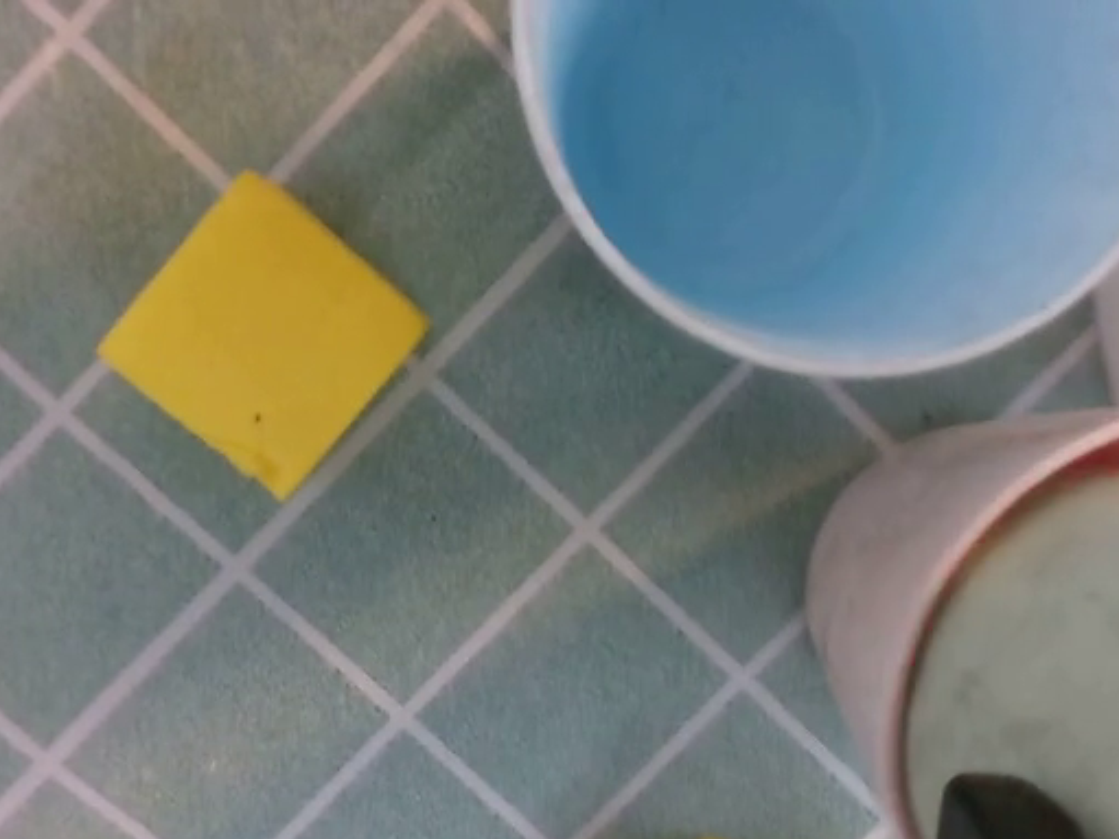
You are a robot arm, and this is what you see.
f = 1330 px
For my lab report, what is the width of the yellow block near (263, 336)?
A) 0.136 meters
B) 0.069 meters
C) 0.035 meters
C)
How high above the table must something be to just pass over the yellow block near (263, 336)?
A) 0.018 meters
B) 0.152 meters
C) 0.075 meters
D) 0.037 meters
D)
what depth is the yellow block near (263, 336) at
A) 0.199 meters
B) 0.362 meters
A)
